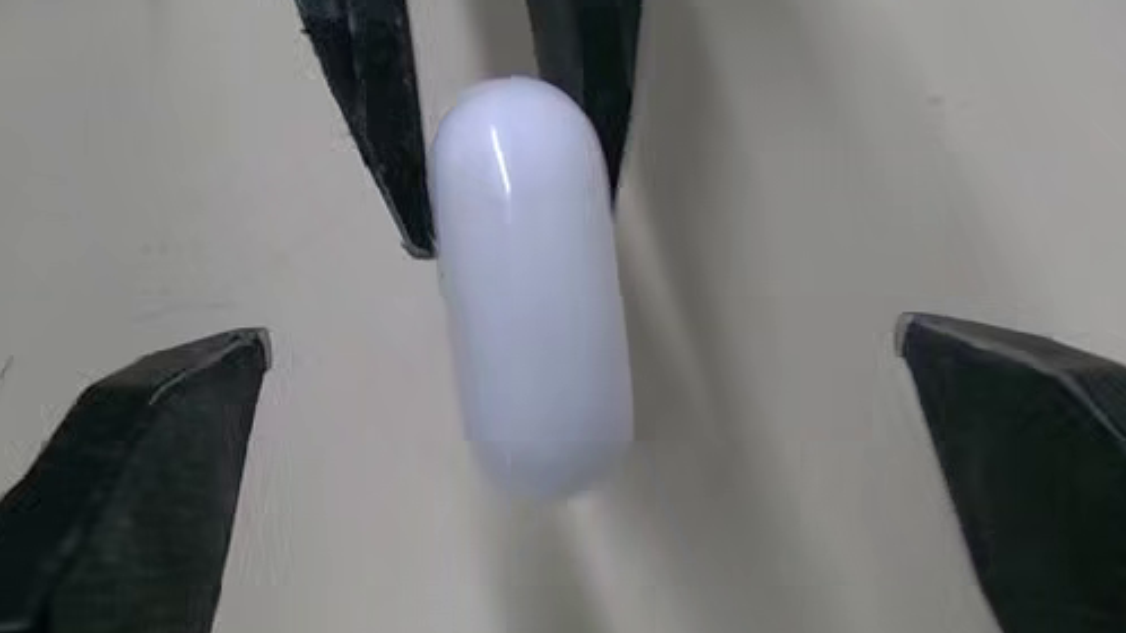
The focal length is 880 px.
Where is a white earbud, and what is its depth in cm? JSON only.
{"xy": [518, 170], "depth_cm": 9.2}
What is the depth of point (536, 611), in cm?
16.8
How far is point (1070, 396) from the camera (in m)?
0.072
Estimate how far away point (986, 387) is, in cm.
8.4
